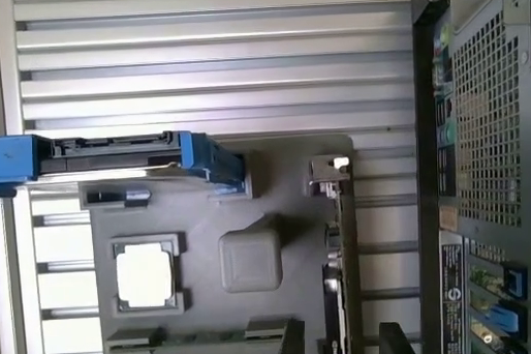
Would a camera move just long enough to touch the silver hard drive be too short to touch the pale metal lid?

yes

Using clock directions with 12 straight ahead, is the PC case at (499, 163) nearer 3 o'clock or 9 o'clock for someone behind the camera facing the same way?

3 o'clock

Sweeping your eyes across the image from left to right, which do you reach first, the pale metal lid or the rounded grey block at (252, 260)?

the pale metal lid

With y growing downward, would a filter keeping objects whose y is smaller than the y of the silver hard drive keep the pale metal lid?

no

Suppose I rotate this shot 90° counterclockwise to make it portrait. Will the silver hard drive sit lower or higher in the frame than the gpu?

lower

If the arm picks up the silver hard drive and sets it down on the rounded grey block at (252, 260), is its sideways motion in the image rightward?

yes

